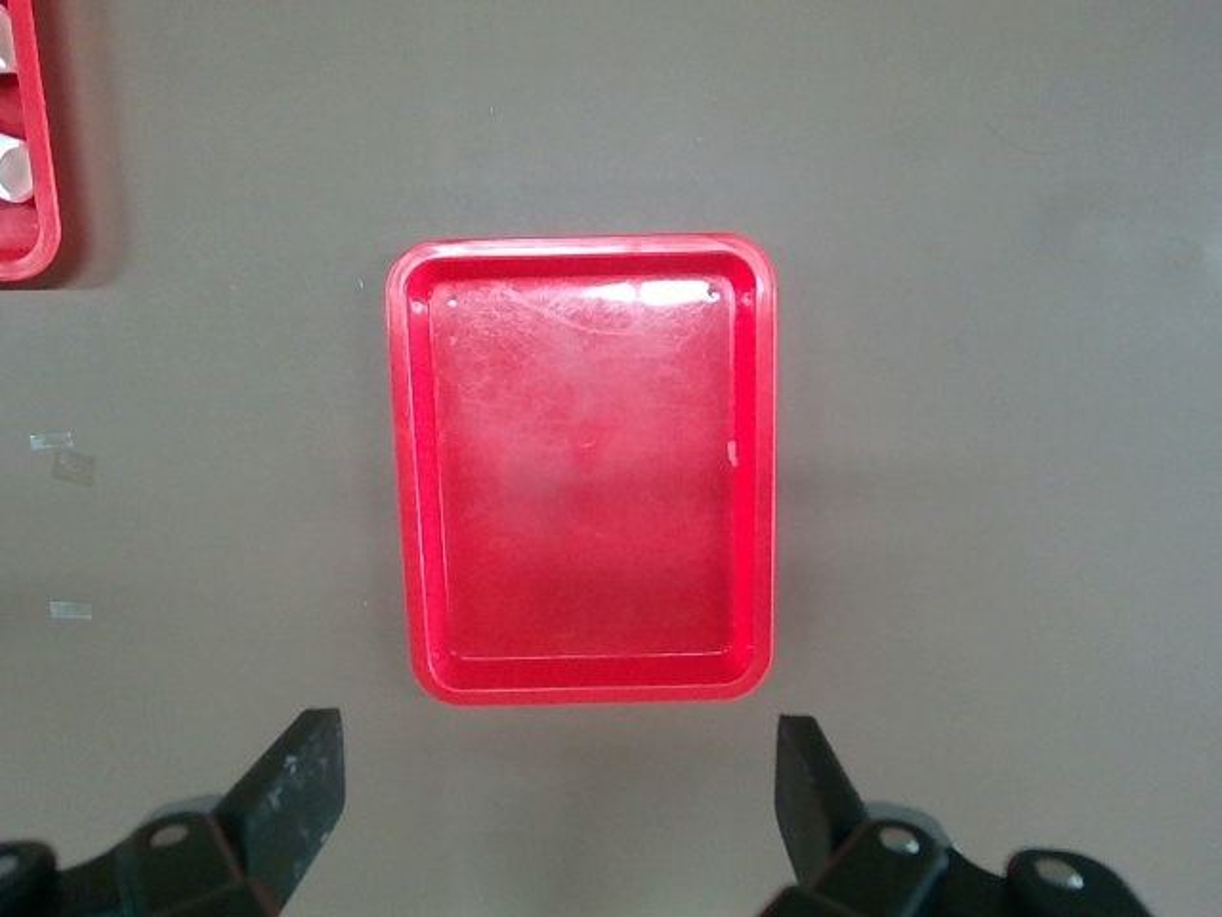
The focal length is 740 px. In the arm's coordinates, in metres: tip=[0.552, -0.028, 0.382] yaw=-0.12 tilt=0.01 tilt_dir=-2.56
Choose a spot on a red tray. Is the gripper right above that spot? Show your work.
Red tray: at (583, 478)
Spot straight below the gripper: (600, 478)
Offset right in the picture ≈ -0.012 m
Offset up in the picture ≈ 0.000 m
Picture right, in the arm's axes = (cos(yaw), sin(yaw)) = (cos(-0.12), sin(-0.12)) = (0.993, -0.120)
Picture up, in the arm's axes = (-sin(yaw), cos(yaw)) = (0.120, 0.993)
Move = offset right × picture right + offset up × picture up = -0.012 × (0.993, -0.120) + 0.000 × (0.120, 0.993) = (-0.012, 0.001) m
Goal = tip + move = (0.552, -0.028) + (-0.012, 0.001) = (0.540, -0.027) m
Length of the move = √((-0.012)² + 0.001²) = 0.012 m
Lined up (within 0.02 m)? 0.012 < 0.02, so yes
